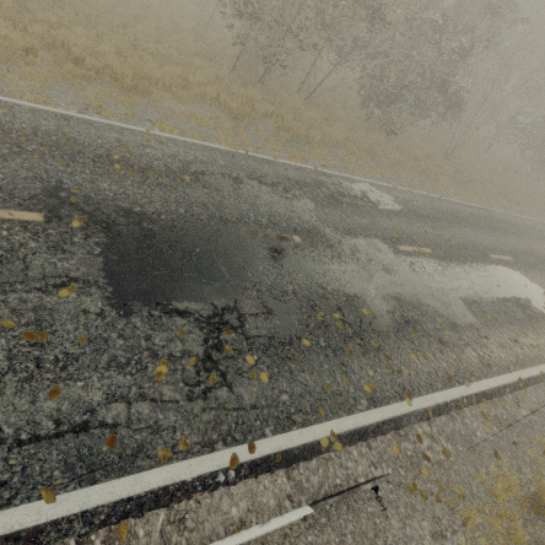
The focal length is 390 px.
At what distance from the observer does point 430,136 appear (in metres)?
25.4

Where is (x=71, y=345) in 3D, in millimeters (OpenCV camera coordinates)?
(-2289, 814, 4360)

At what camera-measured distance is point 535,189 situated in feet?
101

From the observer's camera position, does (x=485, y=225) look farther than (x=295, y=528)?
Yes

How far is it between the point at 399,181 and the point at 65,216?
1381 cm

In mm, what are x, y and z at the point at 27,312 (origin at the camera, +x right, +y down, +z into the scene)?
(-2814, 448, 4310)

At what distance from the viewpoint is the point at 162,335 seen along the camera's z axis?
16.7 ft

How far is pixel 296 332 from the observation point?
645 cm

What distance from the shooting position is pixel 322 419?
18.5ft

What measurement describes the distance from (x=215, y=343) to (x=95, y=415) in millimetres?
1816

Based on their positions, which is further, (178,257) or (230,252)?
(230,252)

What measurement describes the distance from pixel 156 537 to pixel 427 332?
6375 millimetres

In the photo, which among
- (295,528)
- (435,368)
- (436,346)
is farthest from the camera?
(436,346)

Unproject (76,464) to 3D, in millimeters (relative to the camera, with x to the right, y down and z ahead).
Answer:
(-1849, 1777, 3728)

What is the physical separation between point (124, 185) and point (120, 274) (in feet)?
7.14

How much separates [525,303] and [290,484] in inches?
403

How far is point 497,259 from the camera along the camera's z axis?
45.5 feet

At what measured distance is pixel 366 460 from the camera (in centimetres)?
573

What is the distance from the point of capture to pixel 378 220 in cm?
1139

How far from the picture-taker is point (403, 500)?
18.6ft

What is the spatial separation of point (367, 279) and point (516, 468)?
3876 mm

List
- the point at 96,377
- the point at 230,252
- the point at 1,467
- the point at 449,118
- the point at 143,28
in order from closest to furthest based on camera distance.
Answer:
the point at 1,467
the point at 96,377
the point at 230,252
the point at 143,28
the point at 449,118

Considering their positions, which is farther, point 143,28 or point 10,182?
point 143,28
